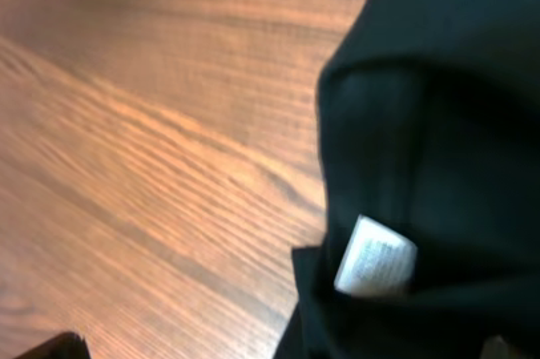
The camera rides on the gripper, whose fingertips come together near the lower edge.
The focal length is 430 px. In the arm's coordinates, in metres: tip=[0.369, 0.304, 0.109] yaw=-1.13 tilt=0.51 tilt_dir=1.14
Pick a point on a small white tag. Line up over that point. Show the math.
Small white tag: at (377, 265)
Going straight down, the gripper lands at: (365, 264)
Offset right in the picture ≈ 0.005 m
Offset up in the picture ≈ 0.000 m
Picture right, in the arm's axes = (cos(yaw), sin(yaw)) = (cos(-1.13), sin(-1.13)) = (0.427, -0.904)
Picture up, in the arm's axes = (-sin(yaw), cos(yaw)) = (0.904, 0.427)
Move = offset right × picture right + offset up × picture up = 0.005 × (0.427, -0.904) + 0.000 × (0.904, 0.427) = (0.002, -0.005) m
New position = tip + move = (0.369, 0.304) + (0.002, -0.005) = (0.371, 0.299) m
Distance to move = √(0.002² + (-0.005)²) = 0.005 m
Lined up before moving (within 0.02 m)? 0.005 < 0.02, so yes
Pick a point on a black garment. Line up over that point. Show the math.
Black garment: at (516, 87)
Going straight down, the gripper lands at: (365, 264)
Offset right in the picture ≈ 0.062 m
Offset up in the picture ≈ 0.078 m
Picture right, in the arm's axes = (cos(yaw), sin(yaw)) = (cos(-1.13), sin(-1.13)) = (0.427, -0.904)
Picture up, in the arm's axes = (-sin(yaw), cos(yaw)) = (0.904, 0.427)
Move = offset right × picture right + offset up × picture up = 0.062 × (0.427, -0.904) + 0.078 × (0.904, 0.427) = (0.097, -0.023) m
New position = tip + move = (0.369, 0.304) + (0.097, -0.023) = (0.466, 0.281) m
Distance to move = √(0.097² + (-0.023)²) = 0.100 m
Lined up before moving (within 0.02 m)? 0.100 ≥ 0.02, so no
